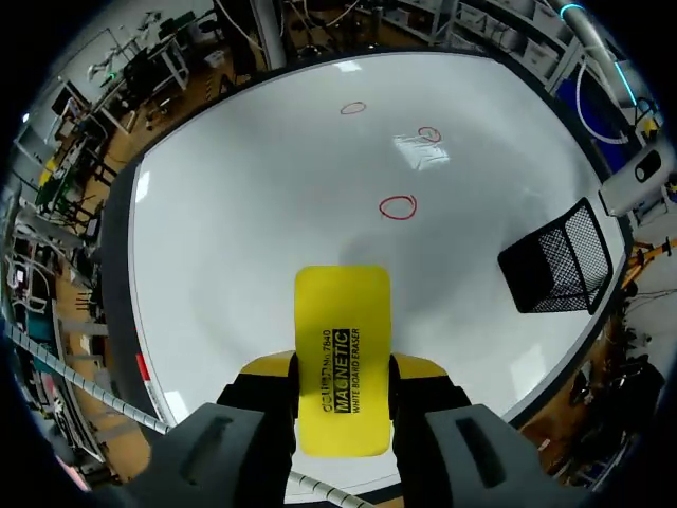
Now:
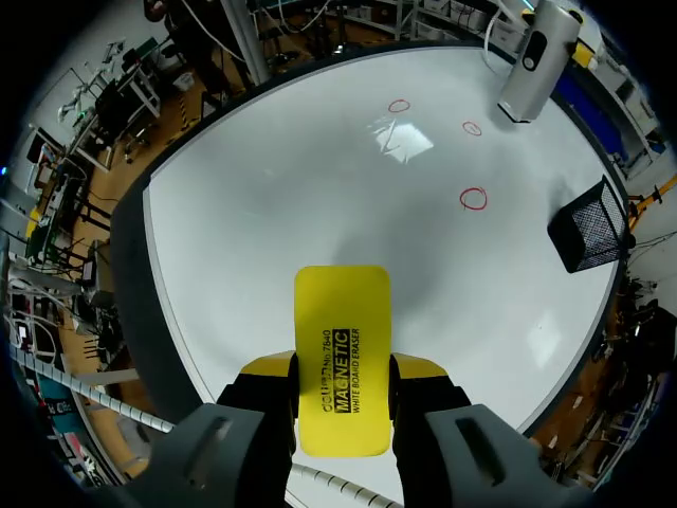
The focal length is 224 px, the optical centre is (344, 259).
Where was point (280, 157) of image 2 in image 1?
[232, 153]
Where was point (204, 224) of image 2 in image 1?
[167, 204]
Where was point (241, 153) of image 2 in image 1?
[207, 147]
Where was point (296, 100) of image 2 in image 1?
[265, 99]
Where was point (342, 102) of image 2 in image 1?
[301, 103]
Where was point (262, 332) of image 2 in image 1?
[183, 298]
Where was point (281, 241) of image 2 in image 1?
[210, 227]
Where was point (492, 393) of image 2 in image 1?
hidden
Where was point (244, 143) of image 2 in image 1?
[212, 138]
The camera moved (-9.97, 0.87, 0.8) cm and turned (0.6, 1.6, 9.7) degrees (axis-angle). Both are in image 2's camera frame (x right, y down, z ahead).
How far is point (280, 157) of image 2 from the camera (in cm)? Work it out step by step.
Match in image 1: (232, 153)
Lens distortion: too large to triangulate
Depth by eye ≈ 22.8 cm
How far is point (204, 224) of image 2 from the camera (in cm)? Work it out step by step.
Match in image 1: (167, 204)
Lens distortion: too large to triangulate
Depth by eye ≈ 21.5 cm
